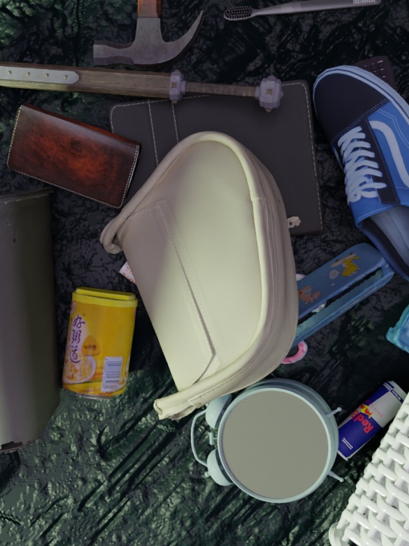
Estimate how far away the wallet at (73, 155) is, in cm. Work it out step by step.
Opposite edges: (12, 133), (132, 177)
True size ≈ 12.6 cm
Size in pixels = √((132 - 12)² + (177 - 133)²) = 128 px
Focal length ≈ 690 px
Distance = focal length × true size / size in pixels = 690 × 12.6 / 128 = 67.9 cm
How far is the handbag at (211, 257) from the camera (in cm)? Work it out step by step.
Opposite edges: (175, 145), (252, 384)
True size ≈ 24.2 cm
Size in pixels = √((252 - 175)² + (384 - 145)²) = 251 px
Distance = focal length × true size / size in pixels = 690 × 24.2 / 251 = 66.5 cm
